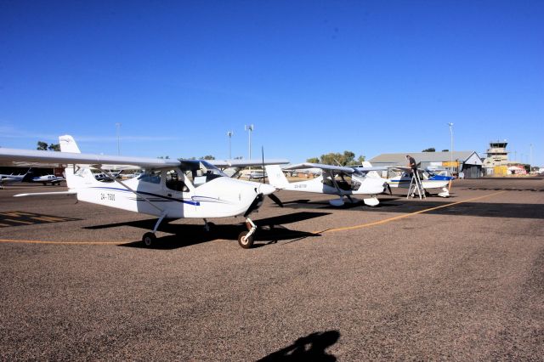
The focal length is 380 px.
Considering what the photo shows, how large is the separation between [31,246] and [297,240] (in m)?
6.77

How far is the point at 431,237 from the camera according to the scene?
34.3 feet

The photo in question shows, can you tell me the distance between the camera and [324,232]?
11.6 metres

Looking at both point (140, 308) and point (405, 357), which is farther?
point (140, 308)

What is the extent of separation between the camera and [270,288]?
19.2 feet

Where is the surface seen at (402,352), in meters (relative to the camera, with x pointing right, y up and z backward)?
(1.30, -1.70, -3.76)

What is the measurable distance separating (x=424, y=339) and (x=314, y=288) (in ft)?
6.71

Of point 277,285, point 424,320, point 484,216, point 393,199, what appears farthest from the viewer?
point 393,199

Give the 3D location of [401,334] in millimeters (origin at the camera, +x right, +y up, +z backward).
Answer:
(1425, -1687, -4156)

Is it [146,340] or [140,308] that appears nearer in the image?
[146,340]

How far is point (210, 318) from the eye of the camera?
4645 millimetres

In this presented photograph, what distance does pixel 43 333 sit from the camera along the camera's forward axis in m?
4.21

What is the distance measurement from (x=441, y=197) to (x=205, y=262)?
23395 mm

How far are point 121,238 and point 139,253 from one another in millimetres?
2390

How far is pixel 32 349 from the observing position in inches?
150

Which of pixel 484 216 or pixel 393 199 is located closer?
pixel 484 216

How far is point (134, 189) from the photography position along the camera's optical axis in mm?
10773

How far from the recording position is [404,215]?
52.8 feet

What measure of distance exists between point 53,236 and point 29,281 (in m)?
5.08

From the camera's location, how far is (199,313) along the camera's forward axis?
4.79 metres

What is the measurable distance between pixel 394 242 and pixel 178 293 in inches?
240

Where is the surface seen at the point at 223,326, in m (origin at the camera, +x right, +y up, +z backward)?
(-0.57, -1.69, -4.38)

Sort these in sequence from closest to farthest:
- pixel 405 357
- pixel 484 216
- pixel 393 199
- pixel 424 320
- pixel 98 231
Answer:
pixel 405 357
pixel 424 320
pixel 98 231
pixel 484 216
pixel 393 199
